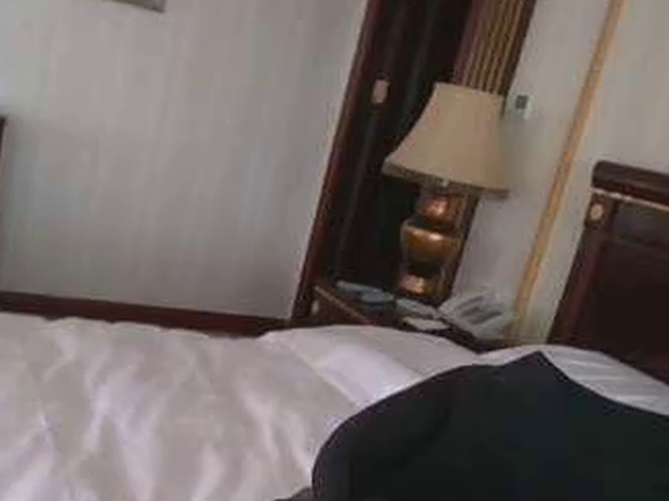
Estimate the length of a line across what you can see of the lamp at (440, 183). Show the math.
True size ≈ 56.2 cm
Opposite edges: (402, 246), (494, 95)
Apparent size = sqrt((494 - 402)^2 + (246 - 95)^2) = 177 px
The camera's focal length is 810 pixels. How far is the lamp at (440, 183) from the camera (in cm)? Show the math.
Depth = focal length * true size / apparent size = 810 * 56.2 / 177 = 257.2 cm
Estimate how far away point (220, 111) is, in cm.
359.0
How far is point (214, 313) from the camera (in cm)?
390.8
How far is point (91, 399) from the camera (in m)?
1.303
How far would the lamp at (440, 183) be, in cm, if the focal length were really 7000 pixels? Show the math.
Depth = focal length * true size / apparent size = 7000 * 56.2 / 177 = 2222.6 cm
